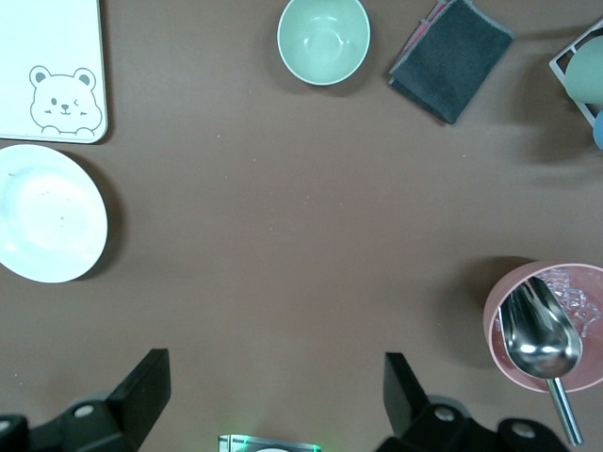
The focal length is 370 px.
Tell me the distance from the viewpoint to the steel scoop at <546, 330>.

Roughly 52.6 cm.

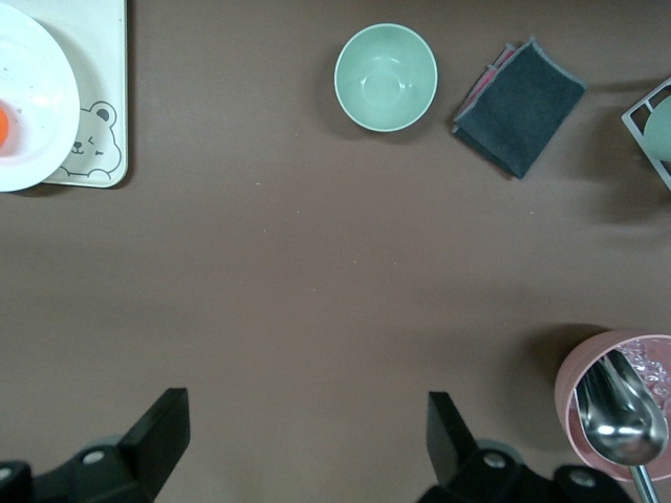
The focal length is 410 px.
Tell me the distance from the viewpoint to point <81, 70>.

Roughly 52.4 cm.

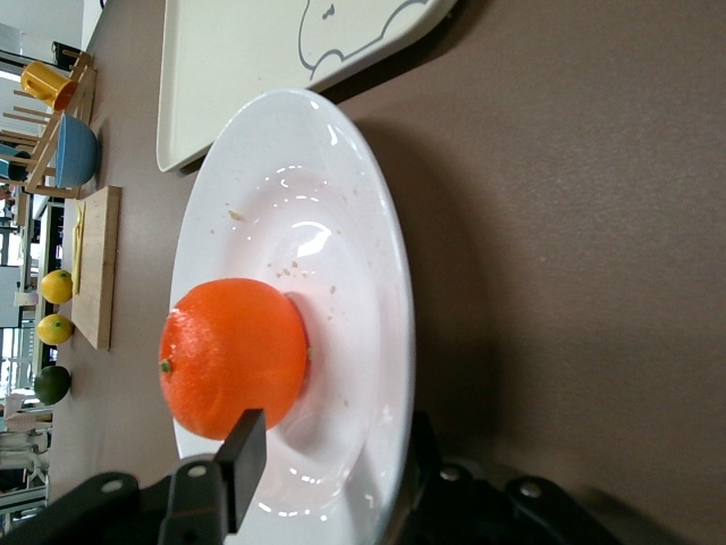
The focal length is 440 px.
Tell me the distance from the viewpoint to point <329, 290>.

Roughly 20.8 cm.

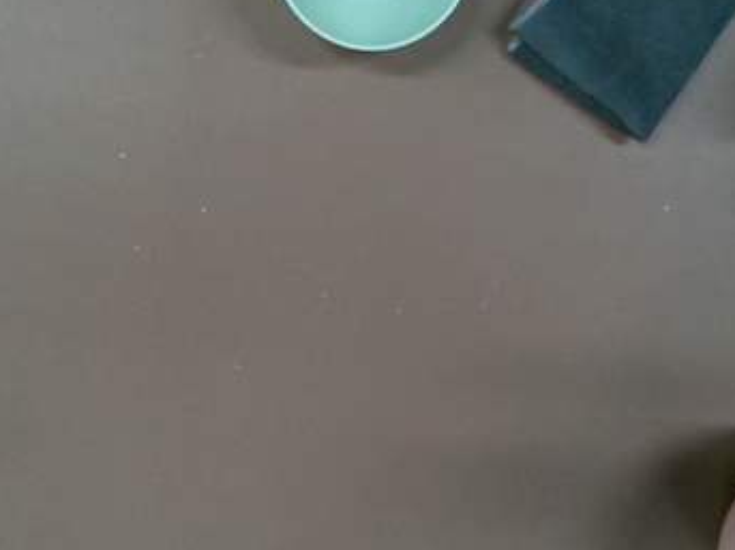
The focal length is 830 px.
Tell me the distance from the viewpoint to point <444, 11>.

Roughly 50.9 cm.

